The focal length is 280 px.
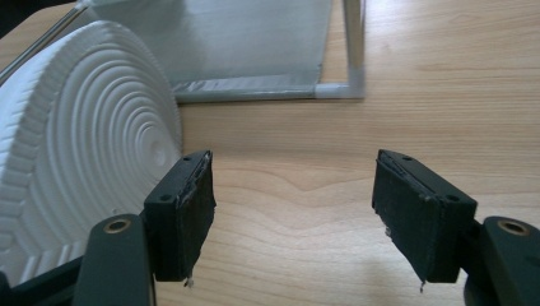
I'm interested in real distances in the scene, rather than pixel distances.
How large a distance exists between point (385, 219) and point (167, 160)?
14.4cm

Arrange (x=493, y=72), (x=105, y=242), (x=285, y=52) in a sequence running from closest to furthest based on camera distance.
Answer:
(x=105, y=242) < (x=493, y=72) < (x=285, y=52)

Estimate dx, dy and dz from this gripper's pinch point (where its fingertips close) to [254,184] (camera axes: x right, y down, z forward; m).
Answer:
(-0.019, 0.012, 0.070)

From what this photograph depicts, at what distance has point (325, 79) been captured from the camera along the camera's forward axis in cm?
22.2

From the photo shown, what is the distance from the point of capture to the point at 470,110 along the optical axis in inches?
6.88

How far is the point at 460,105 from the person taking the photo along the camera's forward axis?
0.587ft

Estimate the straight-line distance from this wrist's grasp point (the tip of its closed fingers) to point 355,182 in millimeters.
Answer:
69

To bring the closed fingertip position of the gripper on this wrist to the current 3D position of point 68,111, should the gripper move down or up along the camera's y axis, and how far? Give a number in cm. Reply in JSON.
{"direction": "up", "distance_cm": 2.7}

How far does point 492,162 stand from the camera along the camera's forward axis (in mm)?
152

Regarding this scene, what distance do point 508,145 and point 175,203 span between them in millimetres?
182

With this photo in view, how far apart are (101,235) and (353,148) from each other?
0.15m

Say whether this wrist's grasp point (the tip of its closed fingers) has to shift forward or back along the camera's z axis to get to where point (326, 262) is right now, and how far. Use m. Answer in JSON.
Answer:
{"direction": "forward", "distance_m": 0.031}

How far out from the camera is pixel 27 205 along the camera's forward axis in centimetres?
9.8

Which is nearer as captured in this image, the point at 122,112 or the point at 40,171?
the point at 40,171

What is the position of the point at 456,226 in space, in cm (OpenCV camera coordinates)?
(4.6, 1.8, 6.8)

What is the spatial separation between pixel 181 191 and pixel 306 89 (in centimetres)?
15.8

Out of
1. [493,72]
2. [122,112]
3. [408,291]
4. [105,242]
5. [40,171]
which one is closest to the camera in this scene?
[105,242]

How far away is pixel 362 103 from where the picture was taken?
199mm

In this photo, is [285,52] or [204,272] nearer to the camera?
[204,272]

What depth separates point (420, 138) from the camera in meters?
0.17

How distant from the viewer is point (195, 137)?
0.22 m

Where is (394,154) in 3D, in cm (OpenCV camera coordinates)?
(4.3, 0.0, 9.4)

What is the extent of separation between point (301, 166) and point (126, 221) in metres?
0.13

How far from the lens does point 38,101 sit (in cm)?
10.8

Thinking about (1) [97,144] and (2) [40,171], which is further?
(1) [97,144]

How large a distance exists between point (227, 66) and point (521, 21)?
0.24 meters

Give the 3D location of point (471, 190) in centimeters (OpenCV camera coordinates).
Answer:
(10.8, 2.0, 14.6)
